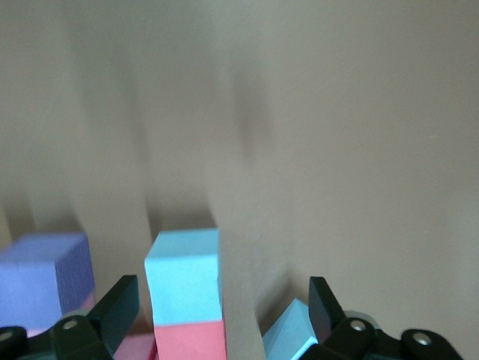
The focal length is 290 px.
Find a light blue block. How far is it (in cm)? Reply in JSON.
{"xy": [182, 262], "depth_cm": 21.6}
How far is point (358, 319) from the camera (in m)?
0.106
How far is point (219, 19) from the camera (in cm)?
25.2
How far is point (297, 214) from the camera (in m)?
0.293
